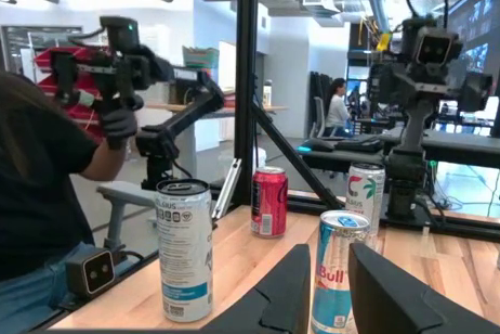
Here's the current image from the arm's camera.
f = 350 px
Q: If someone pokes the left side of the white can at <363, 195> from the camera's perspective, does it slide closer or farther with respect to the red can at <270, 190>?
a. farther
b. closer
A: a
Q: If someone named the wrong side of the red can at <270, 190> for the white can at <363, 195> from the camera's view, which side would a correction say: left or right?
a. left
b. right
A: b
